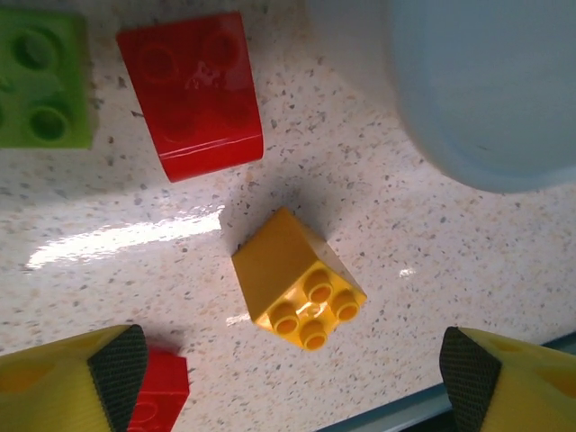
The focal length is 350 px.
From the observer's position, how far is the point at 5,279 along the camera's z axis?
122 millimetres

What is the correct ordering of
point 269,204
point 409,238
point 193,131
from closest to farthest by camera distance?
point 193,131
point 269,204
point 409,238

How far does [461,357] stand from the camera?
0.271 feet

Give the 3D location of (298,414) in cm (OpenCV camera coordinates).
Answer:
(0.7, 12.7, 22.3)

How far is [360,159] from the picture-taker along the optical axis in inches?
5.72

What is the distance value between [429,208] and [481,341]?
10.2cm

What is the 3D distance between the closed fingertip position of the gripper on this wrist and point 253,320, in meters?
0.028

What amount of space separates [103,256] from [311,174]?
8.5 cm

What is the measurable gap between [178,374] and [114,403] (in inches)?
3.06

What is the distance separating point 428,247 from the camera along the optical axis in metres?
0.186

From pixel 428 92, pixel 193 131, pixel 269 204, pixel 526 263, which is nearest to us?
pixel 428 92

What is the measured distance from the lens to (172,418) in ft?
0.494

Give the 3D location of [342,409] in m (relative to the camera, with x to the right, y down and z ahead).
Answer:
(0.037, 0.133, 0.237)

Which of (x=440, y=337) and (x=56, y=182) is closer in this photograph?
(x=56, y=182)

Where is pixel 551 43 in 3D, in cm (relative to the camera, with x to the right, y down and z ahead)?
(10.6, -6.9, 14.0)

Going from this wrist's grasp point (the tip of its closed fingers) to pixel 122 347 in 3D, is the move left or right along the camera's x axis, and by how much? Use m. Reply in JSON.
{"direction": "left", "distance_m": 0.040}

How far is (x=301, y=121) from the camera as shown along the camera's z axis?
0.424 feet

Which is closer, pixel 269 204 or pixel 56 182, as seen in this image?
pixel 56 182

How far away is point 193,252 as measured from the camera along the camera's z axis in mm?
141

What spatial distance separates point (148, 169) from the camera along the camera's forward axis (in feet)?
0.393

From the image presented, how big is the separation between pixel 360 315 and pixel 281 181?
0.099 m

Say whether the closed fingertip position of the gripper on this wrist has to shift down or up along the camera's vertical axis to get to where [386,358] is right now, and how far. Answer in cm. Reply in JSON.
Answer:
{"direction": "down", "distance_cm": 5.8}

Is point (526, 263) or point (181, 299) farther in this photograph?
point (526, 263)

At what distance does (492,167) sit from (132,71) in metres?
0.088

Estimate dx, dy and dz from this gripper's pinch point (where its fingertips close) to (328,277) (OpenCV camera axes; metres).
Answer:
(0.012, -0.014, 0.024)

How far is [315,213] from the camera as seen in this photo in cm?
15.1

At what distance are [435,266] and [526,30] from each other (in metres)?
0.118
